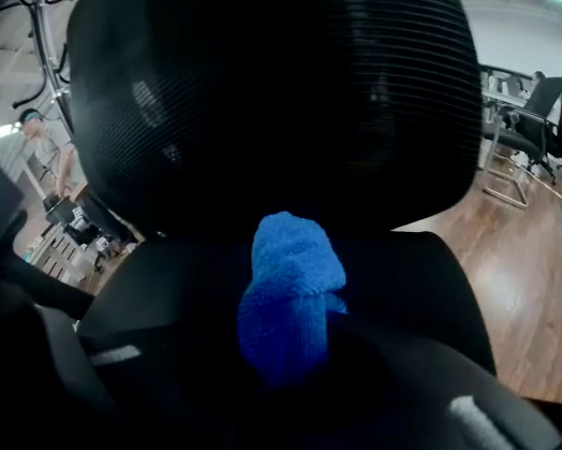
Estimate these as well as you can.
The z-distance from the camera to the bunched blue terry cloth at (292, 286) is 2.8 in.
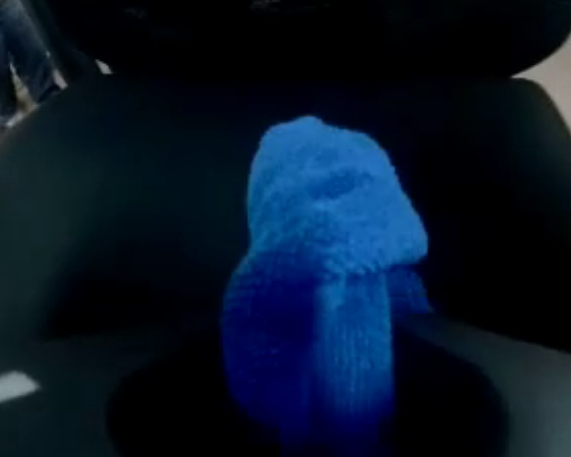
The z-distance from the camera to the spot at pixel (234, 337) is 3.3 in.
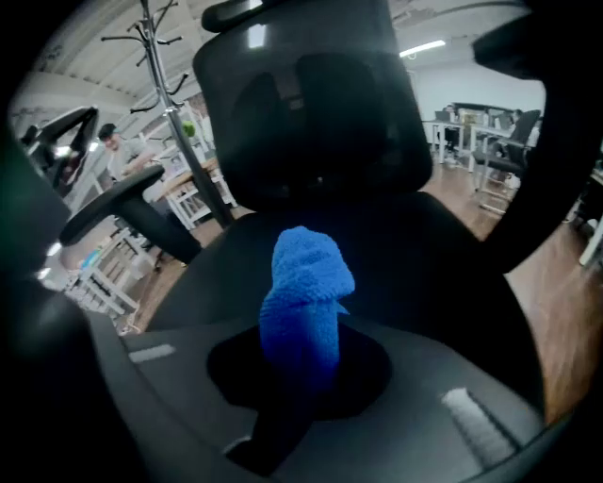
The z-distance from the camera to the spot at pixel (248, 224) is 12.7 in.
